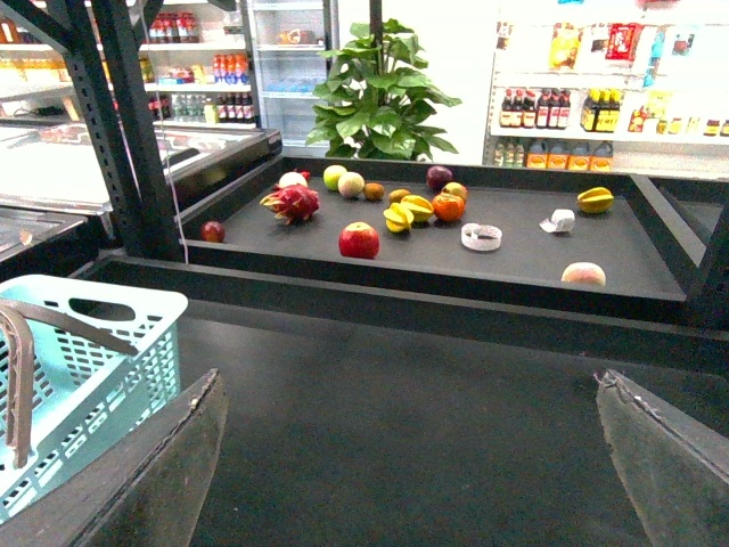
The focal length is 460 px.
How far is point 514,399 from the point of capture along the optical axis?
658mm

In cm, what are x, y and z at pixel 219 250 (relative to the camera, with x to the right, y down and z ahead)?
(-30.9, -6.1, 96.6)

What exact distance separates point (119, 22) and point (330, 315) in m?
0.624

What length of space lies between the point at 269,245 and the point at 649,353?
0.824 m

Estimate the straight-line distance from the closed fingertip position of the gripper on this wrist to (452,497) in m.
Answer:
0.505

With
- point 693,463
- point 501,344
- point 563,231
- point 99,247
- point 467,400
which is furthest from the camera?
point 563,231

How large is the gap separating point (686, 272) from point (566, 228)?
30.2 cm

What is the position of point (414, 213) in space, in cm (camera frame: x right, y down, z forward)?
(13.1, -17.2, 120.1)

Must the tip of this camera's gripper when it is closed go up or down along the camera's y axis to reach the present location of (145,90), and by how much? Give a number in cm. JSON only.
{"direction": "up", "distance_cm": 37.4}

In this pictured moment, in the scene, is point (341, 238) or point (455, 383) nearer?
point (455, 383)

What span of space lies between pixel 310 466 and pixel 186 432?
0.539 metres

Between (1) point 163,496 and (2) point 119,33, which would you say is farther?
(2) point 119,33

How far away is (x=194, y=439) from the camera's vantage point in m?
0.082

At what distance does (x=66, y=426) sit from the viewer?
1.313 feet

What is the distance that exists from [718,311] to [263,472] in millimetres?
731

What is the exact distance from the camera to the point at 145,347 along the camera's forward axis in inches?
20.15

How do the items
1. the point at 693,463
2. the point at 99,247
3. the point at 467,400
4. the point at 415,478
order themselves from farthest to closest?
the point at 99,247 > the point at 467,400 > the point at 415,478 > the point at 693,463

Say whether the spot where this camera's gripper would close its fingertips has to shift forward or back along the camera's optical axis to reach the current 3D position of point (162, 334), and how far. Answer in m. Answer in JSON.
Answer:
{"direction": "forward", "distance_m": 0.434}

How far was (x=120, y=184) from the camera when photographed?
88.2cm

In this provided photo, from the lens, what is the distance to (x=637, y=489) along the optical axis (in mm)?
87

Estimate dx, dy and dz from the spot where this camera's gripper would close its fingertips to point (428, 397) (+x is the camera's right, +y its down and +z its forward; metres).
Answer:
(0.087, 0.152, 0.567)

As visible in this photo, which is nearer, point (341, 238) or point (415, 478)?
point (415, 478)

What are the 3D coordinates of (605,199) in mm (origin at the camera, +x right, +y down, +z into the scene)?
(658, -215, 1230)

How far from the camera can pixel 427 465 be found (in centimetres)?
57.2

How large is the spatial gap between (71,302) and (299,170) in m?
0.993

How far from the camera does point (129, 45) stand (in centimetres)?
79.4

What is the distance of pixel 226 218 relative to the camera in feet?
4.127
